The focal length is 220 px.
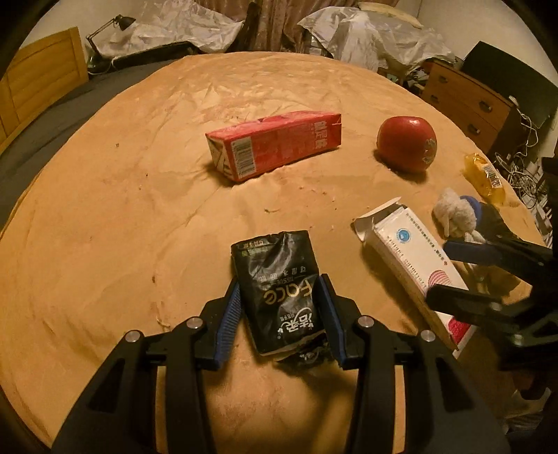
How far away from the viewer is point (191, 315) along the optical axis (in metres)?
0.108

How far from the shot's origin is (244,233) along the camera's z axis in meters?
0.144

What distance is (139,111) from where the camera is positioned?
0.914ft

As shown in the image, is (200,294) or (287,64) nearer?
(200,294)

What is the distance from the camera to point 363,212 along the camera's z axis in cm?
16.5

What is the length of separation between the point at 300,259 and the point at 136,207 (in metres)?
0.141

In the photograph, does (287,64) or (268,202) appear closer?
(268,202)

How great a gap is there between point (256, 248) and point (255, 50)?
2269mm

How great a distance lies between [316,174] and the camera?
18.6cm

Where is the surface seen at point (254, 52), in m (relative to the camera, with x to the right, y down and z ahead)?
(-0.139, -0.894, 0.795)

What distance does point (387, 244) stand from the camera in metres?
0.121

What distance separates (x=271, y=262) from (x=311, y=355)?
0.178ft

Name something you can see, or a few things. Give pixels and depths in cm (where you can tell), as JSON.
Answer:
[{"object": "round tan table", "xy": [122, 210], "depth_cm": 14.6}, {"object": "yellow wrapper", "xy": [485, 175]}, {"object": "wooden dresser", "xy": [467, 101]}, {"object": "red carton", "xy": [276, 143], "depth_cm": 17.3}, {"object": "crumpled black tissue packet", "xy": [279, 276], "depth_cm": 10.3}, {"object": "red apple", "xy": [406, 143], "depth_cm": 18.1}]

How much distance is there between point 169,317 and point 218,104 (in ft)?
1.025

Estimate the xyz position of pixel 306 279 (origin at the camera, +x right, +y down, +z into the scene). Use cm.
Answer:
(1.2, 2.5, 10.6)

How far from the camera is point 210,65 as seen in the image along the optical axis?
53.7 cm

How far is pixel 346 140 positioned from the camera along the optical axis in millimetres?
240

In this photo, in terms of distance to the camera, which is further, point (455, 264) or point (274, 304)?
point (455, 264)
